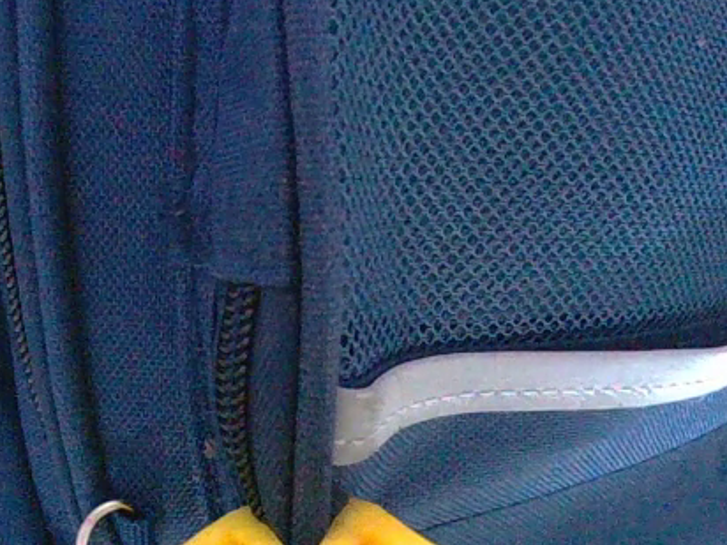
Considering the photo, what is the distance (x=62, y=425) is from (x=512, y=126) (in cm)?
8.2

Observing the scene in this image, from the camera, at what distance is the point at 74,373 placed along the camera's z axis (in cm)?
10.1

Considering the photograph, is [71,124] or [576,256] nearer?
[71,124]

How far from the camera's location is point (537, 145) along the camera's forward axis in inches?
4.20

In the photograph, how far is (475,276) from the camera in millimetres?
103

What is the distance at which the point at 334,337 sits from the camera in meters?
0.080

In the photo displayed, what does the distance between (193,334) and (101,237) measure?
0.019m

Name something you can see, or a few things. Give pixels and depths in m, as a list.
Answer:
- zipper (235, 380): 0.083 m

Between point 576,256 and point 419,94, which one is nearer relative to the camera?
point 419,94

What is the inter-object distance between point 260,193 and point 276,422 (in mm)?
27

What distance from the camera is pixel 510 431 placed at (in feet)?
0.399

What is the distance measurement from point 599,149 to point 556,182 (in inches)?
0.44

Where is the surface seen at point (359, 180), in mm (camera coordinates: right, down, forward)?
(-1, -11, 87)

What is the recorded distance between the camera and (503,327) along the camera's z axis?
0.108m

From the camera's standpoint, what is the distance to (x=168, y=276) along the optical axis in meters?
0.095

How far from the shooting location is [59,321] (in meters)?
0.098

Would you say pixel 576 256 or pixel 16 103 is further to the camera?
pixel 576 256

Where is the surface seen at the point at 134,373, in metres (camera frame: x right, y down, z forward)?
(-0.034, 0.015, 0.101)
